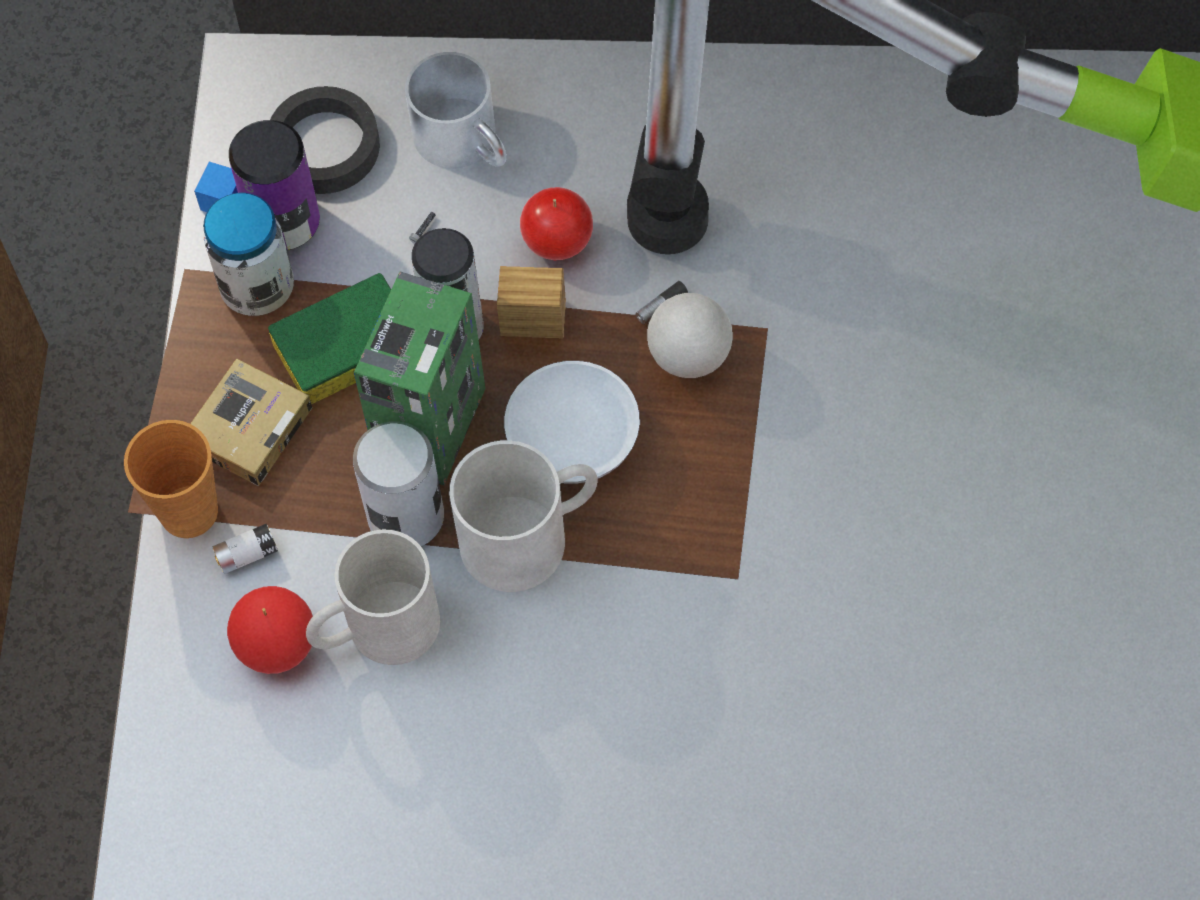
<question>Give the depth of the box near x=424, y=365 relative to the camera. Reply in plain English.</question>
<answer>The depth of the box near x=424, y=365 is 2.13 metres.</answer>
<question>Straight-line distance, the mug near x=452, y=111 to the box near x=424, y=365? Reply in plain English.</question>
<answer>The 3D distance between the mug near x=452, y=111 and the box near x=424, y=365 comes to 0.39 metres.</answer>
<question>Say the depth of the ball near x=689, y=335. Reply in plain English.</question>
<answer>Relative to the camera, the ball near x=689, y=335 sits at a depth of 2.25 metres.</answer>
<question>Could you estimate how far the can near x=277, y=176 is from the camera? Reply in plain English.</question>
<answer>Relative to the camera, the can near x=277, y=176 sits at a depth of 2.27 metres.</answer>
